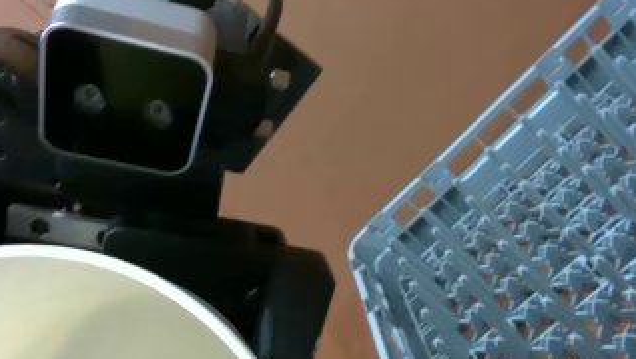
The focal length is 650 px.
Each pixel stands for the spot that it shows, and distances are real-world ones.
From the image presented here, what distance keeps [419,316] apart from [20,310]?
68.6 centimetres

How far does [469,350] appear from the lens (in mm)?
674

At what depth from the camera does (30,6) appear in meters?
0.769

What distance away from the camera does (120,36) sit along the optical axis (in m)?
0.164

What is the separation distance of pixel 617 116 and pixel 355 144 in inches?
12.98

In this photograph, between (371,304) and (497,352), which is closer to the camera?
(497,352)

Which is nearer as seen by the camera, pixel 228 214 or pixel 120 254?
pixel 120 254

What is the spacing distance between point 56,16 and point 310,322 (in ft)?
0.344

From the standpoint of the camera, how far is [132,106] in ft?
0.581

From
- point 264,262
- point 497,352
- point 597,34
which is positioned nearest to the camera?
point 264,262

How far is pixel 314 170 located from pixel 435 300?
257 millimetres

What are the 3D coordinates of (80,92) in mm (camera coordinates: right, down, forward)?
(-63, -23, 174)

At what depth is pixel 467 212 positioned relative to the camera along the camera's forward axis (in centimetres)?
81.5

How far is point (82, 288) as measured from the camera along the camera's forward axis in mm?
104

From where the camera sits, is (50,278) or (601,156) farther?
(601,156)

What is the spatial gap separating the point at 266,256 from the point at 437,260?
2.062 ft

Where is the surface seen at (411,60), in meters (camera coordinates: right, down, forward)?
(0.125, -0.156, 0.888)

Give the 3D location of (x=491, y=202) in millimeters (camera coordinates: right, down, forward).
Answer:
(214, 30, 805)

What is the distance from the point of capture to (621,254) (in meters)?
0.612

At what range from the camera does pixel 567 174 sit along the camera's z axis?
0.746m

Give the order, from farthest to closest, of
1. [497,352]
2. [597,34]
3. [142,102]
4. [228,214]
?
[228,214] → [597,34] → [497,352] → [142,102]

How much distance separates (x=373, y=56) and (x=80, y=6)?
2.402ft

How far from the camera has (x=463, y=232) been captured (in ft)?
2.627
